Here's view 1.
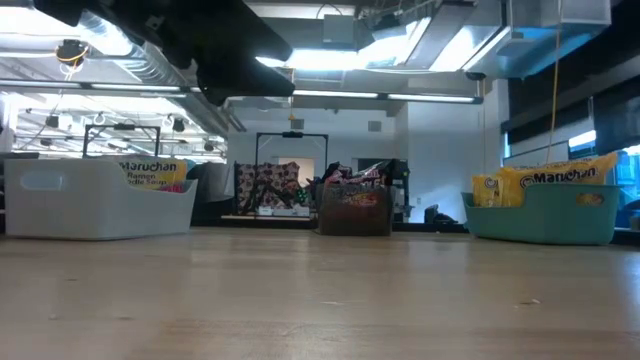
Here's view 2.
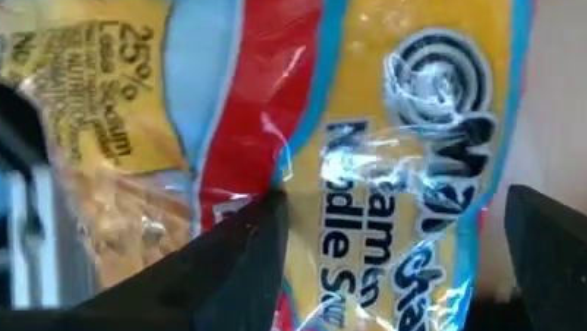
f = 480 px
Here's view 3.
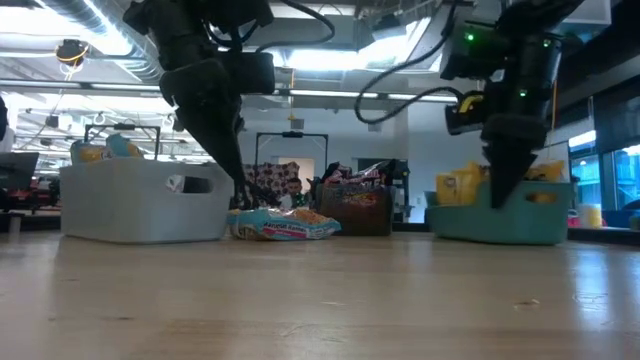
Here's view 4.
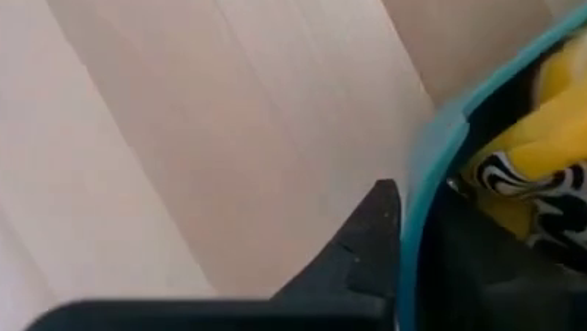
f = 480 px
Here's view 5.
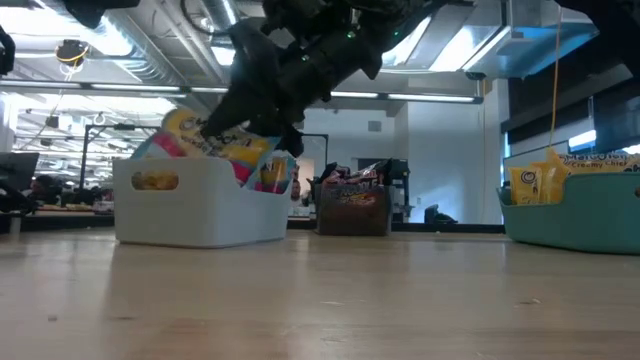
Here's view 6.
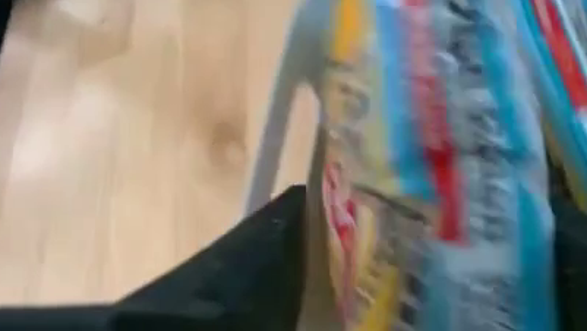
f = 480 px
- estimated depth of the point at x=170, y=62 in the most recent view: 0.31 m
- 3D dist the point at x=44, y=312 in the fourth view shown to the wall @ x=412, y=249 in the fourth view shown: 0.14 m
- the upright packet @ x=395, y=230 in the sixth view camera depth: 0.08 m
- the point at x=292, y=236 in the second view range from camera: 0.10 m
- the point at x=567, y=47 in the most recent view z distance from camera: 0.09 m
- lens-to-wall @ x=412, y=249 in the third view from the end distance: 0.09 m
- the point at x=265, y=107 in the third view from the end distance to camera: 0.15 m
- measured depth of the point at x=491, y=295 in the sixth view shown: 0.07 m
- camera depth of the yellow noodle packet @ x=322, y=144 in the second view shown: 0.09 m
